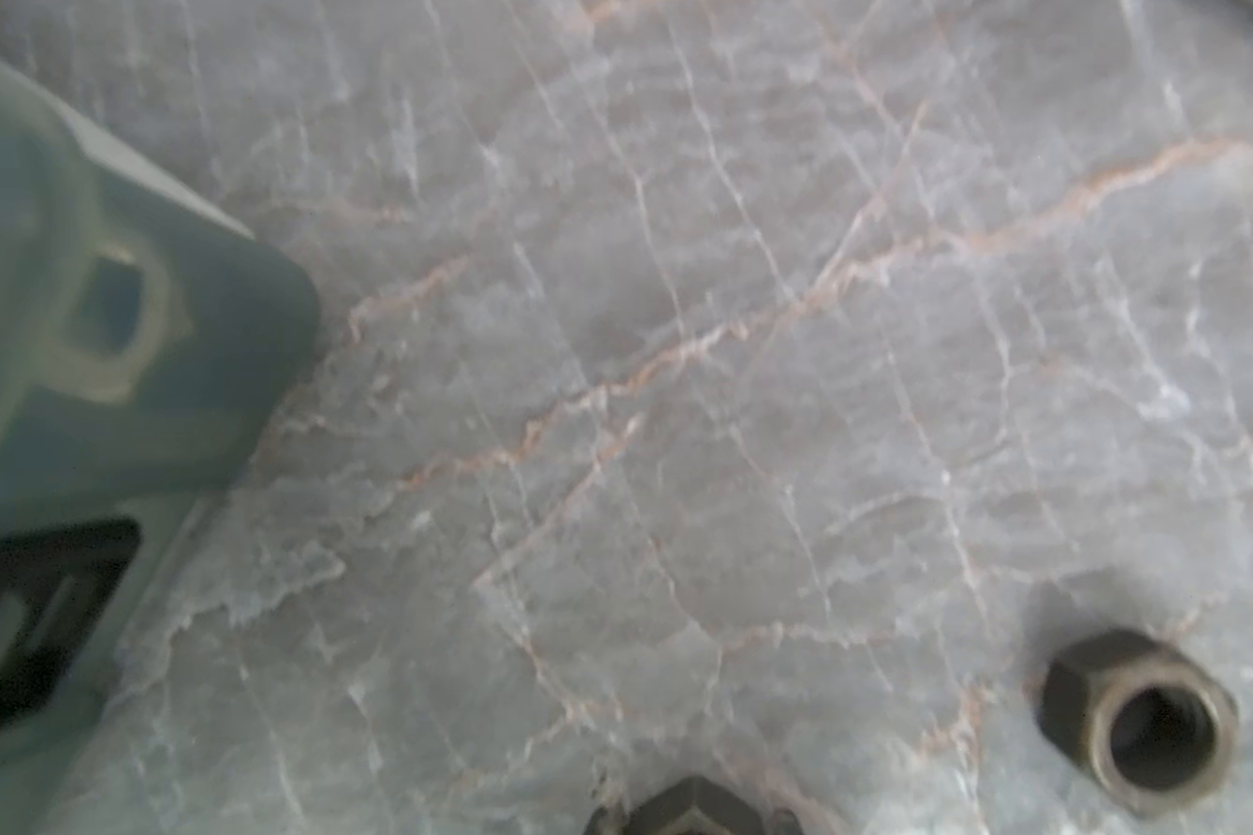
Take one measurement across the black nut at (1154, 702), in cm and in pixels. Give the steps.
True size ≈ 2.0 cm
Edge pixels: (1088, 774), (1191, 662)
Size in the image = sqrt((1191 - 1088)^2 + (774 - 662)^2) = 152 px
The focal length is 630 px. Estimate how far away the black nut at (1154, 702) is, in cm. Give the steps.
Depth = focal length * true size / size in the image = 630 * 2.0 / 152 = 8.3 cm
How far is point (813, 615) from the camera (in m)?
0.097
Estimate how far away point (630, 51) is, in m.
0.093
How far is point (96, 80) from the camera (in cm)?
9.4
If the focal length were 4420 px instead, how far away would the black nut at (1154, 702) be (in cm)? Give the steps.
Depth = focal length * true size / size in the image = 4420 * 2.0 / 152 = 58.2 cm
